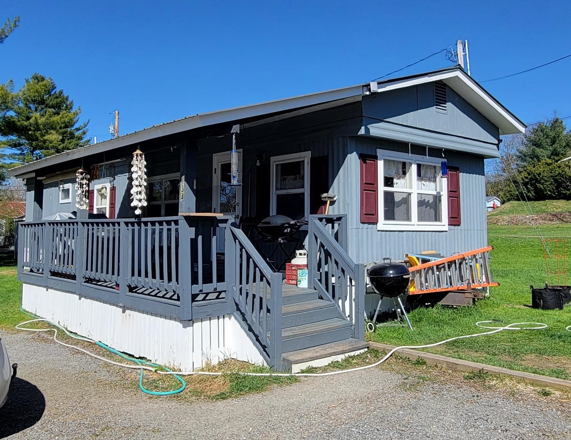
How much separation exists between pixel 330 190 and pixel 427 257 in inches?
75.4

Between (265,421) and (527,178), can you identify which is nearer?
(265,421)

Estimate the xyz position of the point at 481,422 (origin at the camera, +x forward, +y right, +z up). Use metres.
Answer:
(3.58, 1.46, -1.51)

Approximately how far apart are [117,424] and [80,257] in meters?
3.88

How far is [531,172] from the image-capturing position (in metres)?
29.2

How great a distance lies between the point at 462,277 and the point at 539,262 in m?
9.95

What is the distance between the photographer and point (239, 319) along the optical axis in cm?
539

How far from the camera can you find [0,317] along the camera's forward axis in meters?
8.44

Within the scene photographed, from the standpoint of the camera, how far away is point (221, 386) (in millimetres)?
4574

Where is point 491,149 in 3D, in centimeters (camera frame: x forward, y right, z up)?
(905, 388, 133)

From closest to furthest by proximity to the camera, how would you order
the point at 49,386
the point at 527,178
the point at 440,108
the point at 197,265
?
the point at 49,386 → the point at 197,265 → the point at 440,108 → the point at 527,178

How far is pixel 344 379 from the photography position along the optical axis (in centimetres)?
469

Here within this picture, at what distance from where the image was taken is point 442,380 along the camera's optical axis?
15.1 ft

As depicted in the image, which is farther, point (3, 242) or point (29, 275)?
point (3, 242)

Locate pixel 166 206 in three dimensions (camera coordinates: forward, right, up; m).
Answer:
(10.08, -2.51, 0.28)

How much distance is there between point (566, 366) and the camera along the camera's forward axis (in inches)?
189

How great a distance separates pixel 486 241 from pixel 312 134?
14.8ft

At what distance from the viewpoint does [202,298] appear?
549cm

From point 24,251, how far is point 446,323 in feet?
24.2

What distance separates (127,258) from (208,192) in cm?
308

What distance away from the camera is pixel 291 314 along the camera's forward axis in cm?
547

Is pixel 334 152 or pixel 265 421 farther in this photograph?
pixel 334 152

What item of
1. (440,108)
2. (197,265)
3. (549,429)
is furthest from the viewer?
(440,108)
